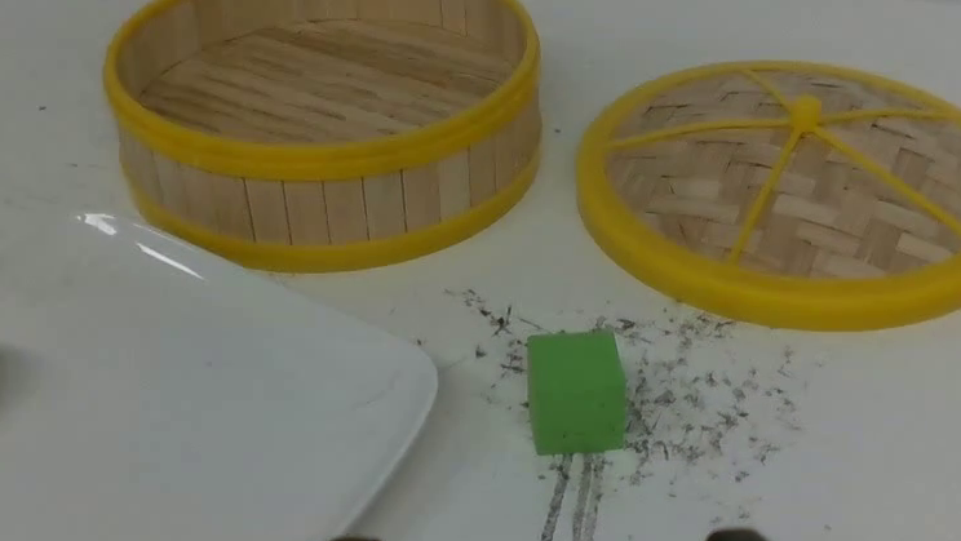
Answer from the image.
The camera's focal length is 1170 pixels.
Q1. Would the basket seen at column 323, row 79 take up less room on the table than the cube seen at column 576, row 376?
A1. no

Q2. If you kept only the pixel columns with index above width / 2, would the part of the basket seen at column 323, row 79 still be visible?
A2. no

